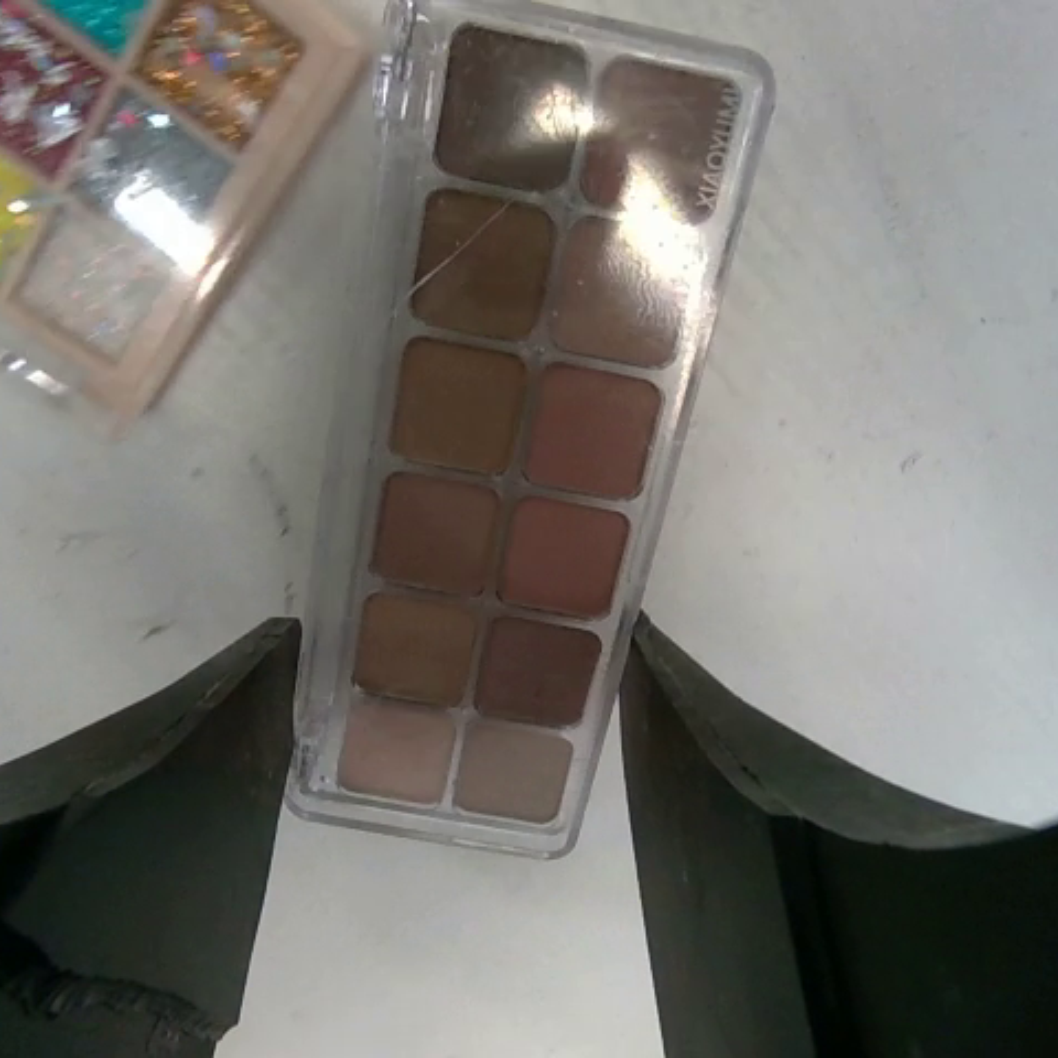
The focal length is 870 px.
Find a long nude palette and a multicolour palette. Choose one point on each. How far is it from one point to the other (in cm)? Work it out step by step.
Long nude palette: at (571, 155), depth ≈ 11.4 cm
Multicolour palette: at (78, 155), depth ≈ 12.4 cm
Gap across the image ≈ 7.1 cm
Depth gap = 12.4 - 11.4 = 1.0 cm
Total distance = sqrt(gap across the image^2 + depth gap^2) = sqrt(7.1^2 + 1.0^2) = 7.2 cm
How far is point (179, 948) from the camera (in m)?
0.09
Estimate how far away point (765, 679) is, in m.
0.17
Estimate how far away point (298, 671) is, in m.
0.14
